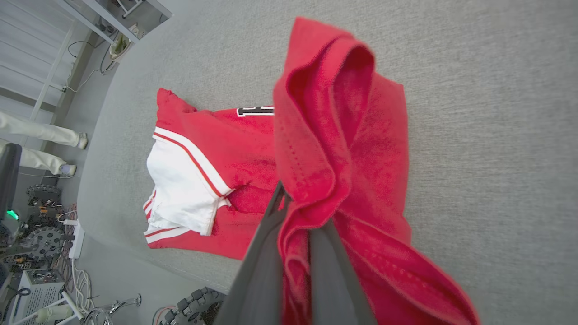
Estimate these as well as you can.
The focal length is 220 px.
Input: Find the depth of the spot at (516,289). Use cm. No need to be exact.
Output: around 12 centimeters
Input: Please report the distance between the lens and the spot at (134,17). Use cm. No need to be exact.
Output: around 184 centimeters
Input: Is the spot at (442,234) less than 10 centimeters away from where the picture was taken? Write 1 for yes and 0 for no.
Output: 0
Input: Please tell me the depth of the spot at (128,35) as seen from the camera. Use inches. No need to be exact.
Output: around 46 inches
